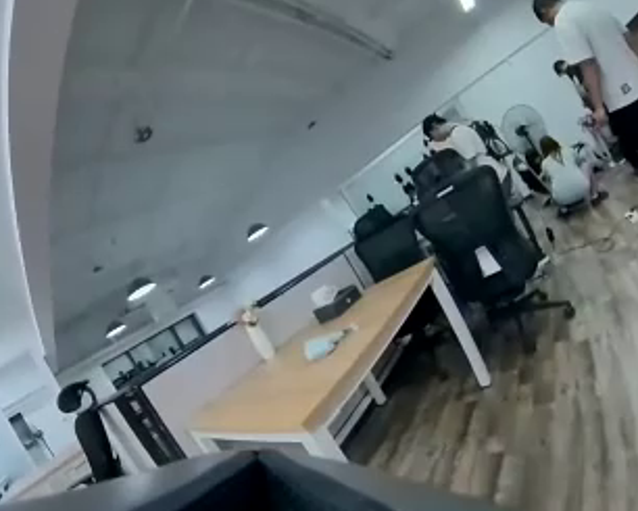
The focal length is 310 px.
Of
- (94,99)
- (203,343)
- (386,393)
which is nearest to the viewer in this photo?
(203,343)

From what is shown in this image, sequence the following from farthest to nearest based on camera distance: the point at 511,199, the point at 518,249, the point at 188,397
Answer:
the point at 511,199 → the point at 518,249 → the point at 188,397

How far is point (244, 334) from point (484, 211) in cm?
138.9

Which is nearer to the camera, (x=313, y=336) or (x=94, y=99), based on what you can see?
(x=313, y=336)

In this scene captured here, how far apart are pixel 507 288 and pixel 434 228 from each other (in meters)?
0.51

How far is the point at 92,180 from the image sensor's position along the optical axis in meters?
3.49

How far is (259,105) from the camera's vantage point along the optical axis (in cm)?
470.0

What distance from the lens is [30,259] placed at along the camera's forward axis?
165.2 cm

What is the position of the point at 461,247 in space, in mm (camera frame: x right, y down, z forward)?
(791, -55, 1722)

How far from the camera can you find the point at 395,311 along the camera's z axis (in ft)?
3.58

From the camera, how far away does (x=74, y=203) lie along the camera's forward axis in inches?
139.54

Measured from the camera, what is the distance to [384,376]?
2.30m

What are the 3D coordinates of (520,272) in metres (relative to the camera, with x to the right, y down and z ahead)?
(1.085, 0.068, 1.604)

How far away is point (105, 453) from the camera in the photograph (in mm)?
1114

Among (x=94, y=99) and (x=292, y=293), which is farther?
(x=94, y=99)

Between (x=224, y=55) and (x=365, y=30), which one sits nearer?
(x=224, y=55)

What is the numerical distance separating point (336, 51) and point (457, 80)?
6.647ft

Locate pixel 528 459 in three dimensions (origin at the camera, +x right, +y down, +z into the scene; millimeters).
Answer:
(811, 716, 947)

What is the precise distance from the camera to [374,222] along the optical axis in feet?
7.86

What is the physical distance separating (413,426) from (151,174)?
4.67 m

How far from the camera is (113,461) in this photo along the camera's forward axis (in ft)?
3.80

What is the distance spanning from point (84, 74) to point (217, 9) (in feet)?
4.66

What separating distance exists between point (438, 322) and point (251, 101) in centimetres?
402.8
